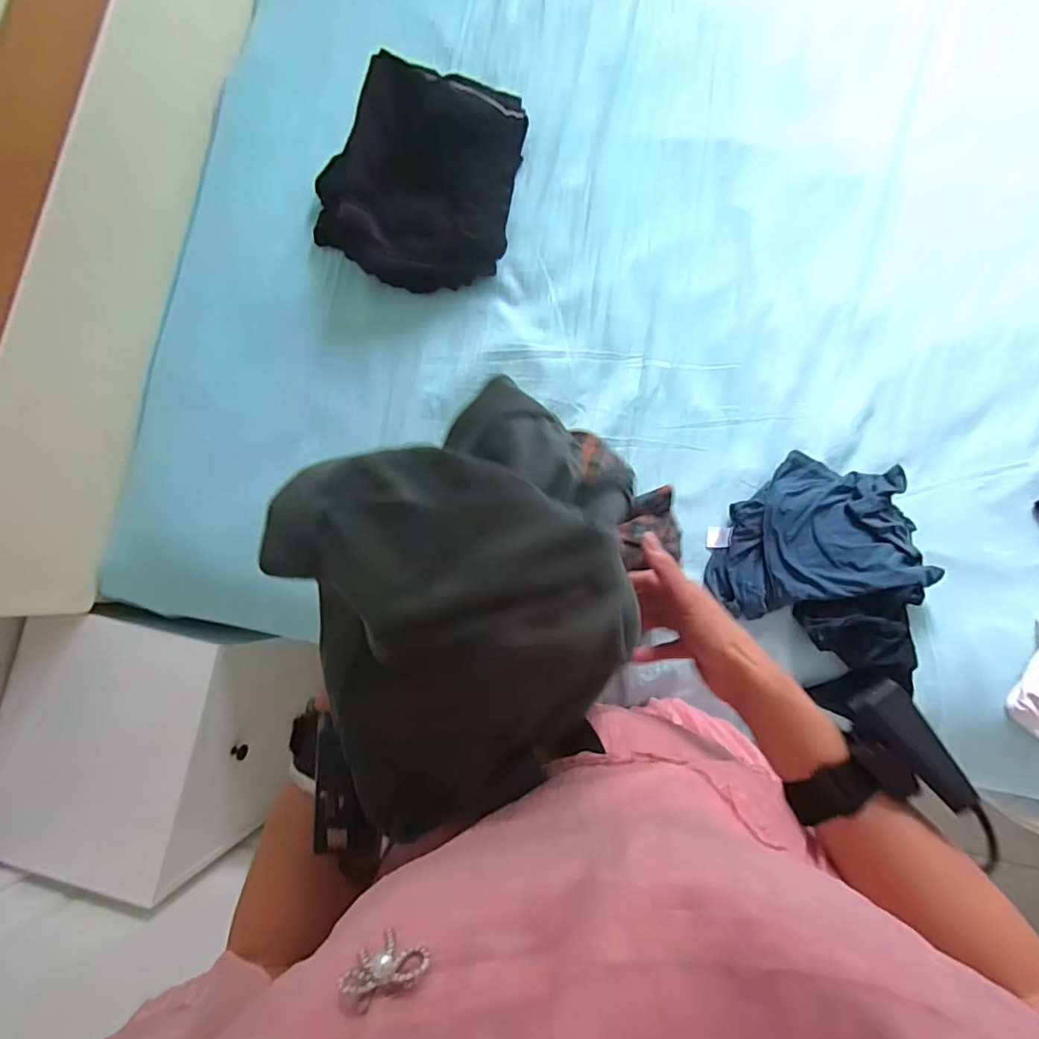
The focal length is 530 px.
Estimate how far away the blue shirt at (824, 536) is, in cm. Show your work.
Opposite edges: (704, 569), (943, 571)
Real size ≈ 31.6 cm
Size in the image = √((943 - 704)² + (571 - 569)²) = 239 px
Distance = focal length · real size / size in the image = 530 · 31.6 / 239 = 70.1 cm
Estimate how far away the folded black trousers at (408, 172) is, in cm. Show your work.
Opposite edges: (458, 75), (388, 286)
Real size ≈ 34.0 cm
Size in the image = √((458 - 388)² + (286 - 75)²) = 222 px
Distance = focal length · real size / size in the image = 530 · 34.0 / 222 = 81.2 cm
